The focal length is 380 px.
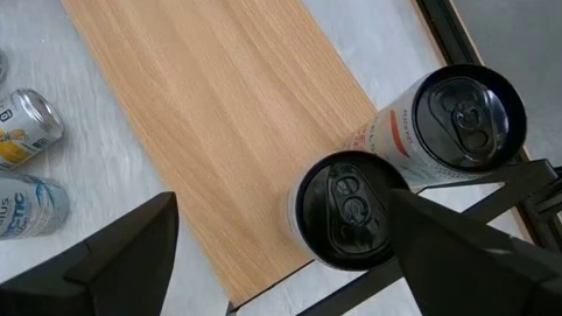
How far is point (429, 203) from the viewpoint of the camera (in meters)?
0.10

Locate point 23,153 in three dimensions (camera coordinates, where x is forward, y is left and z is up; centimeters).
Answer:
(32.3, 23.4, 0.4)

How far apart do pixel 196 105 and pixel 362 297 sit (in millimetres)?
221

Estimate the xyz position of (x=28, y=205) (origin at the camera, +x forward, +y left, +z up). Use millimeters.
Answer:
(283, 201, -38)

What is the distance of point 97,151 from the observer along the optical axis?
0.37 metres

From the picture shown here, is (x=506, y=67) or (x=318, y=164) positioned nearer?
(x=318, y=164)

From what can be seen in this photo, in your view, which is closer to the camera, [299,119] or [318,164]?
[318,164]

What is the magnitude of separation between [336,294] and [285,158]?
0.16 m

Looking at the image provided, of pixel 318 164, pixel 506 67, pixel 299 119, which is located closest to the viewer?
pixel 318 164

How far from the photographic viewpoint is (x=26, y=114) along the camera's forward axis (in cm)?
31.1

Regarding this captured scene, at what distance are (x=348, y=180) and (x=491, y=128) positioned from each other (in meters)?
0.07

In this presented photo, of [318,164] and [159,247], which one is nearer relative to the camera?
[159,247]

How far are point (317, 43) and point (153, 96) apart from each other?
0.16 metres

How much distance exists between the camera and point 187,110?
33.4 centimetres

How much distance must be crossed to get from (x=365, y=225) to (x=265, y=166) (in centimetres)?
16.6

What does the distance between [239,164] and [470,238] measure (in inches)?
10.33

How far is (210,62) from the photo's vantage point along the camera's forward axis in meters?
0.34

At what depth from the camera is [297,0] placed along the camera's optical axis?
0.36 meters

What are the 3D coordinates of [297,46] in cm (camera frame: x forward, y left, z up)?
(35.1, -1.5, 10.3)

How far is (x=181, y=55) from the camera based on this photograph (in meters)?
0.34

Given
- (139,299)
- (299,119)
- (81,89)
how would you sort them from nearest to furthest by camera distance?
(139,299)
(299,119)
(81,89)

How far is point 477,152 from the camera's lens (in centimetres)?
18.5

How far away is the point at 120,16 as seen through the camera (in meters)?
0.34
